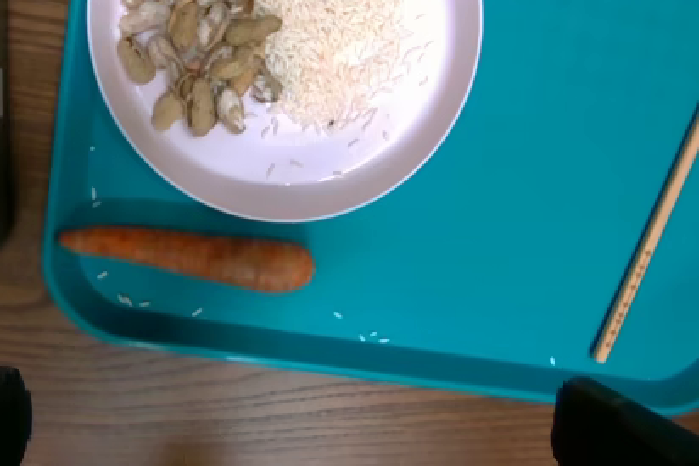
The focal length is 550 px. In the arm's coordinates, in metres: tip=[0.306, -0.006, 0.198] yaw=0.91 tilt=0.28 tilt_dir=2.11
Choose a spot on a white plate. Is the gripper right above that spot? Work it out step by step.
White plate: at (289, 177)
Going straight down, the gripper lands at: (252, 197)
Error right in the image ≈ 0.020 m
Error up in the image ≈ 0.010 m
Image right, in the arm's axes = (cos(yaw), sin(yaw)) = (cos(0.91), sin(0.91)) = (0.614, 0.790)
Image up, in the arm's axes = (-sin(yaw), cos(yaw)) = (-0.790, 0.614)
Move = error right × image right + error up × image up = 0.020 × (0.614, 0.790) + 0.010 × (-0.790, 0.614) = (0.004, 0.022) m
New position = tip + move = (0.306, -0.006) + (0.004, 0.022) = (0.310, 0.016) m
Length of the move = √(0.004² + 0.022²) = 0.022 m
Lined up (within 0.02 m)? 0.022 ≥ 0.02, so no
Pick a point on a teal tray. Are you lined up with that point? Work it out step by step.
Teal tray: at (470, 268)
Going straight down, the gripper lands at: (252, 197)
Error right in the image ≈ 0.125 m
Error up in the image ≈ -0.043 m
Image right, in the arm's axes = (cos(yaw), sin(yaw)) = (cos(0.91), sin(0.91)) = (0.614, 0.790)
Image up, in the arm's axes = (-sin(yaw), cos(yaw)) = (-0.790, 0.614)
Move = error right × image right + error up × image up = 0.125 × (0.614, 0.790) + (-0.043) × (-0.790, 0.614) = (0.111, 0.072) m
New position = tip + move = (0.306, -0.006) + (0.111, 0.072) = (0.417, 0.066) m
Length of the move = √(0.111² + 0.072²) = 0.132 m
Lined up (within 0.02 m)? 0.132 ≥ 0.02, so no
